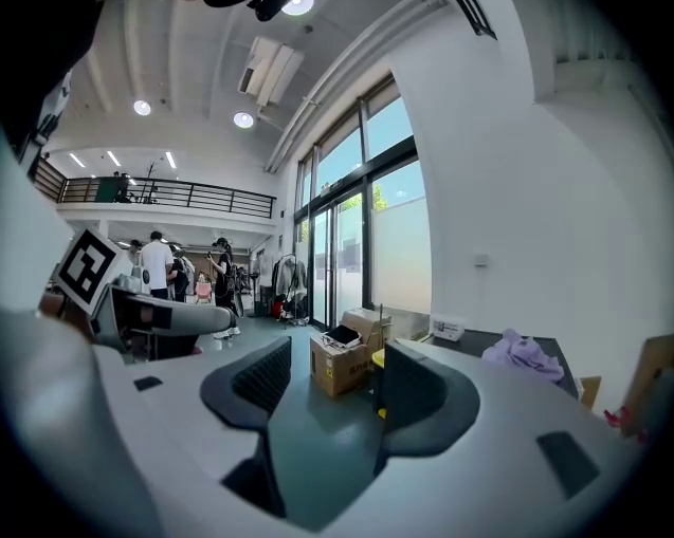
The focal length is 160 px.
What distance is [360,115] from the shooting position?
6.971 feet

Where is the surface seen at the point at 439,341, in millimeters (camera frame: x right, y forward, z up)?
(442, 589, -319)

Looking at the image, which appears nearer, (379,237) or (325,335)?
(325,335)

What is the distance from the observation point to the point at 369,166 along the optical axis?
1982 mm

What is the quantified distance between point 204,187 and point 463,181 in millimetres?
5298

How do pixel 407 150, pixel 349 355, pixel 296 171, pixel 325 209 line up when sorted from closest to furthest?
pixel 349 355, pixel 407 150, pixel 325 209, pixel 296 171

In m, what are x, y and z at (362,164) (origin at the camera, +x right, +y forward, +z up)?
(0.382, 2.099, 1.566)

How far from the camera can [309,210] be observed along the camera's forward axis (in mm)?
3430

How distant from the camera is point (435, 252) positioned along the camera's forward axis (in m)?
1.114

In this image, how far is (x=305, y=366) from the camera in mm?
1677

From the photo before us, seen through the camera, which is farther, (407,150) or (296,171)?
(296,171)

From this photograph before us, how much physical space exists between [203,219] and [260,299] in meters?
2.656

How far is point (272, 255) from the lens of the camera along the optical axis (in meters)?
4.607

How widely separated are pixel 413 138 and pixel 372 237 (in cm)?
131.0

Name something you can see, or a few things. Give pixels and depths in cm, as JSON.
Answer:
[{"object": "open brown cardboard box", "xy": [340, 363], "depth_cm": 120.2}]

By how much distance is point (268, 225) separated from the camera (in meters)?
4.476

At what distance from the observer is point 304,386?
4.349 feet

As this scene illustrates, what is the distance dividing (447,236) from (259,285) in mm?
4177
